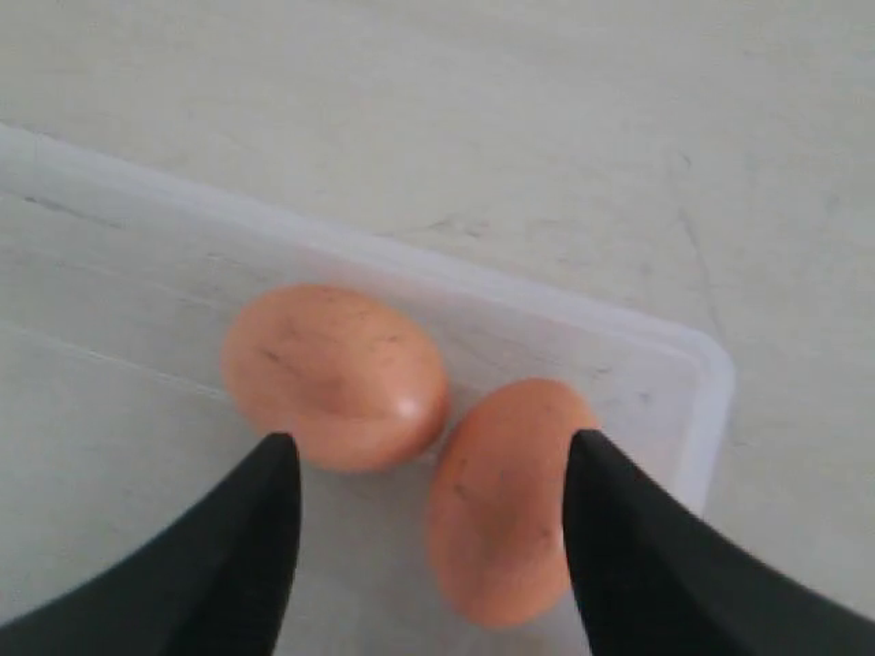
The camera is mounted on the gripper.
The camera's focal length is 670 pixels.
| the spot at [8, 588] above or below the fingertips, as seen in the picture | below |
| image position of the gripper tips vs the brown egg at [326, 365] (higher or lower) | lower |
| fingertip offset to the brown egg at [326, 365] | 2.4 centimetres to the left, 0.8 centimetres up, 3.9 centimetres forward |
